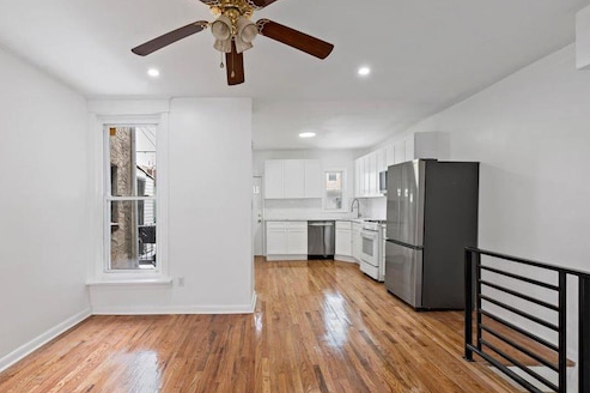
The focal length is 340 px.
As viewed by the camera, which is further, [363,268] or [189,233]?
[363,268]

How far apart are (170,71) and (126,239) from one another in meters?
2.13

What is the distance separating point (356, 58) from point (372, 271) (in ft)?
12.2

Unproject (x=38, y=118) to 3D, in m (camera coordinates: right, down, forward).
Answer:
(-2.41, -0.73, 3.00)

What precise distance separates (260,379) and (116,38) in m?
2.79

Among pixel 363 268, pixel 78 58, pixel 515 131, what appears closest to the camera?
pixel 78 58

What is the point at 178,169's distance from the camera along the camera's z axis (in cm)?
393

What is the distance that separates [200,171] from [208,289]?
1400mm

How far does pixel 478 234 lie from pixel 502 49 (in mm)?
2088

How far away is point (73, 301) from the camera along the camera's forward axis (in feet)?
11.4

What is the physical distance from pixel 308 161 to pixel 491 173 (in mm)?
4475

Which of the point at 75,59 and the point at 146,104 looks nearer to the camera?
the point at 75,59

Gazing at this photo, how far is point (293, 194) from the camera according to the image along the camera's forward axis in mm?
8021

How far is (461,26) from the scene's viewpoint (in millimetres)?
2705

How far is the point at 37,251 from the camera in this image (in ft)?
9.54

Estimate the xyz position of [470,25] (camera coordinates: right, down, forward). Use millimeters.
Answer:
(1262, -1234, 2700)

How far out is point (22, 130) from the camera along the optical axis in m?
2.75

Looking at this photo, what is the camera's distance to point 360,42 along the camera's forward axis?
2.84 meters

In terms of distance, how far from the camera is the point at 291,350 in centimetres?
294

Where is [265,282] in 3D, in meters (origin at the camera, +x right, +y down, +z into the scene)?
(-0.52, 1.43, 5.57)

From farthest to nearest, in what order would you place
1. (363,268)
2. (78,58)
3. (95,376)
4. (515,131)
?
(363,268), (515,131), (78,58), (95,376)

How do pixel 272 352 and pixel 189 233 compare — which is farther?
pixel 189 233

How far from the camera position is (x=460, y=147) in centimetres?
467
